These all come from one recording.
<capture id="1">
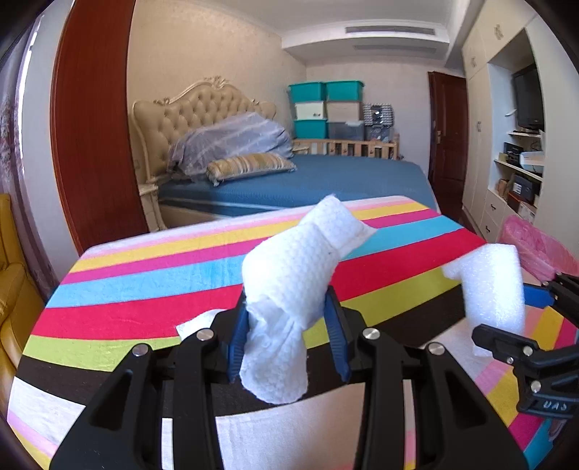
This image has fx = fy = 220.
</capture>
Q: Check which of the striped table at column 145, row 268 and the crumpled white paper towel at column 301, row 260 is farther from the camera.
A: striped table
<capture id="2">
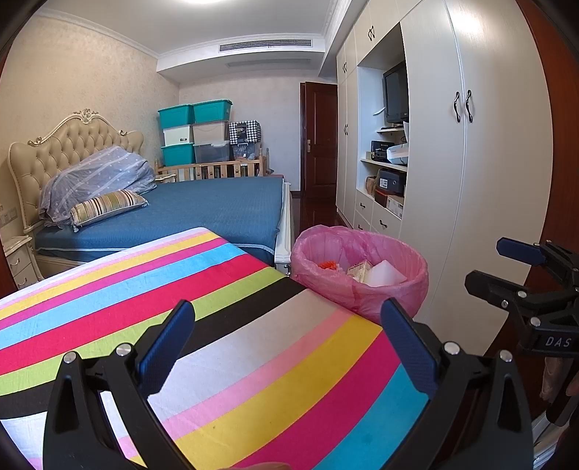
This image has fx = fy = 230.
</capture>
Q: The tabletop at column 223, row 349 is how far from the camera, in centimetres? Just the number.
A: 22.2
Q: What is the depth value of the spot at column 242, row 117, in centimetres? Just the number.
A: 367.0
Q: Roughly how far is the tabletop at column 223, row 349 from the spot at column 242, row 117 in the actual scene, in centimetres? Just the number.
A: 420.3
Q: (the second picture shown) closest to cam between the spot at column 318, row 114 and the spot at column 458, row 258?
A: spot at column 458, row 258
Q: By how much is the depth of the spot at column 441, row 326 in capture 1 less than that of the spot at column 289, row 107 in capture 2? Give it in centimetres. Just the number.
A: 344.5
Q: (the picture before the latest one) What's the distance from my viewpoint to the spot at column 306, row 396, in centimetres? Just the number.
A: 13.6
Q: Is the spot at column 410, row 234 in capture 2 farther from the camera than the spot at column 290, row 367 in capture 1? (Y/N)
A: Y
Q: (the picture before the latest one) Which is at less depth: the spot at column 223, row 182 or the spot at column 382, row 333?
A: spot at column 382, row 333
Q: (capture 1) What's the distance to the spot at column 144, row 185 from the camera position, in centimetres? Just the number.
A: 158.9
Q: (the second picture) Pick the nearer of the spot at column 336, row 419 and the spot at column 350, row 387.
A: spot at column 336, row 419
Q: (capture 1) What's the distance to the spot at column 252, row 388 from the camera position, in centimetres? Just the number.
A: 8.4
